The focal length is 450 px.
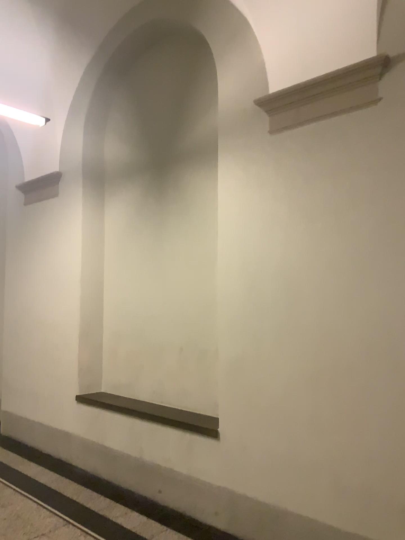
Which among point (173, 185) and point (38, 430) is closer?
point (173, 185)

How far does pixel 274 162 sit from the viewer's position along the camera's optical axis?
3.09 m

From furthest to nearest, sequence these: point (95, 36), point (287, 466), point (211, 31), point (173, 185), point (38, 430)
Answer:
1. point (38, 430)
2. point (95, 36)
3. point (173, 185)
4. point (211, 31)
5. point (287, 466)

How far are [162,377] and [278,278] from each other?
167cm

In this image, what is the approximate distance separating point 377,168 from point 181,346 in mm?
2207

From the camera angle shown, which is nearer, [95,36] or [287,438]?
[287,438]

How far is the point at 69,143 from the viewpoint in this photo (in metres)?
4.86

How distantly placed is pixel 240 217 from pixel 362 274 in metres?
0.98

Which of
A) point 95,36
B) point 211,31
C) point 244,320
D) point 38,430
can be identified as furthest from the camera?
point 38,430

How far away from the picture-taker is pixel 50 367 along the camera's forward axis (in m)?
4.88

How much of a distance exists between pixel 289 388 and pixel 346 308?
660mm

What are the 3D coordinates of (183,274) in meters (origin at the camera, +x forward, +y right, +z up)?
(3.98, -0.16, -0.09)

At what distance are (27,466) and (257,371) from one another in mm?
2742

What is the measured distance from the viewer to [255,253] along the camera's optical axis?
10.3 feet

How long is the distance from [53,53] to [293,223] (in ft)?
11.0

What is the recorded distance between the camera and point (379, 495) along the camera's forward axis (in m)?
2.47

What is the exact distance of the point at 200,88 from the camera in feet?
13.1

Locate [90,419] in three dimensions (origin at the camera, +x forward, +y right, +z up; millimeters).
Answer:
(4320, -1071, -1503)

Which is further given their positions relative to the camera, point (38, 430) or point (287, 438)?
point (38, 430)

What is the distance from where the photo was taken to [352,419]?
2.62 meters

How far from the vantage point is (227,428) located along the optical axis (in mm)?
3213

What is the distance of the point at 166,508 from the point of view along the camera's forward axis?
3.55 meters

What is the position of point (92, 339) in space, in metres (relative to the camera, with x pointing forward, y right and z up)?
(4.59, -1.12, -0.77)
